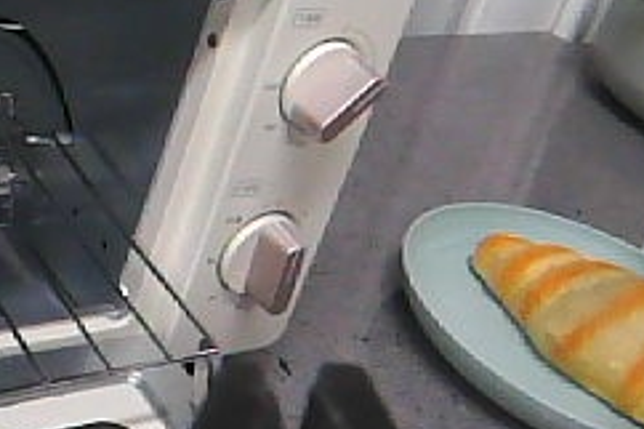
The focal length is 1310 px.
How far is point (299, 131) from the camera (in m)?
0.472
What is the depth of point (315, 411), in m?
0.101
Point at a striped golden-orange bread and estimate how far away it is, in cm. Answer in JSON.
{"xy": [610, 326], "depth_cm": 61.7}
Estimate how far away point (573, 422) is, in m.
0.563
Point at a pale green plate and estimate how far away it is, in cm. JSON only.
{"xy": [475, 334], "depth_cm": 63.0}
